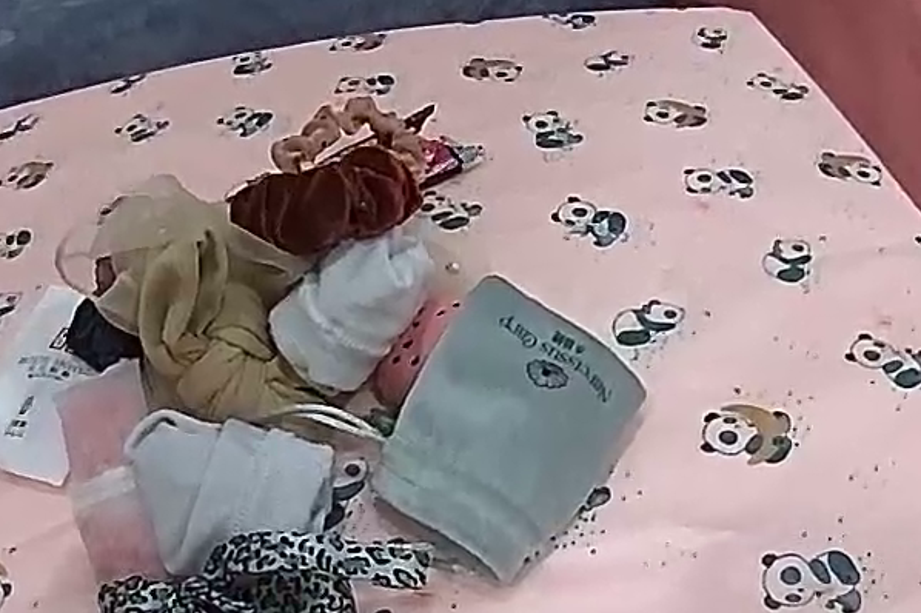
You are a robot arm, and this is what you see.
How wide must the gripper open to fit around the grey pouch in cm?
Just about 7.0 centimeters.
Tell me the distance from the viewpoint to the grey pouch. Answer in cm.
Somewhere near 32.1 centimeters.
